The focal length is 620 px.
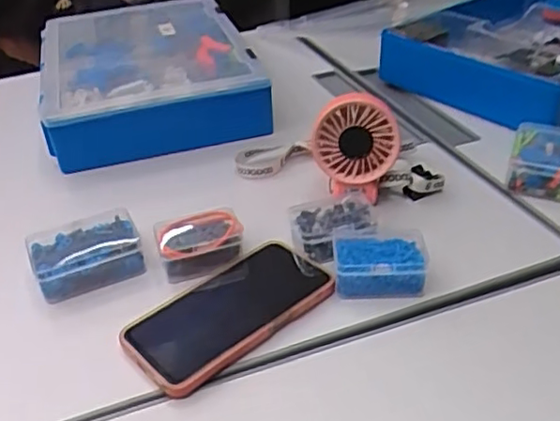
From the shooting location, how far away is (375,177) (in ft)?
1.94

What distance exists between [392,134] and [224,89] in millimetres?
234

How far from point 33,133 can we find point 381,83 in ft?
1.66

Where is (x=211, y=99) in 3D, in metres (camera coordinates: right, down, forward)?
(-0.077, -0.126, 0.697)

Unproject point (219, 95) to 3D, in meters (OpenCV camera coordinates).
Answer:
(-0.070, -0.131, 0.704)

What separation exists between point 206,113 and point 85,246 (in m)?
0.22

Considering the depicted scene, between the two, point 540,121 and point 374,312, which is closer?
point 374,312

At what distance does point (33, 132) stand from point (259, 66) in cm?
36.1

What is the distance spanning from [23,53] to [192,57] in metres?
0.64

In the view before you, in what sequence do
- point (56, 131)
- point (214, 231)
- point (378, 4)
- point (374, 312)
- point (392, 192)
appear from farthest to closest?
point (378, 4), point (56, 131), point (392, 192), point (214, 231), point (374, 312)

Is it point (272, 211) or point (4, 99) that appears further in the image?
point (4, 99)

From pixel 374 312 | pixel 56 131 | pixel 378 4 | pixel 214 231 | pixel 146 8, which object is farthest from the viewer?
pixel 378 4

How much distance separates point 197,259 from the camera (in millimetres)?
530

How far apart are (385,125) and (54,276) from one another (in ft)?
1.05

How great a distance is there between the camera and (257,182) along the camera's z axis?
68.0 cm

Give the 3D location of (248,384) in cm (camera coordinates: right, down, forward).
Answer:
(-2.3, 12.6, 44.7)

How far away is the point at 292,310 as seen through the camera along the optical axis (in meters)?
0.48

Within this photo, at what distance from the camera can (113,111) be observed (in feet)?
2.23

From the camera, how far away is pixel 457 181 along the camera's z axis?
0.63m

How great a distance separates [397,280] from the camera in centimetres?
49.6

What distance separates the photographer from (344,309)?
491 millimetres

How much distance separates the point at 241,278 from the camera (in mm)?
549

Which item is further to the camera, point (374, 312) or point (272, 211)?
point (272, 211)
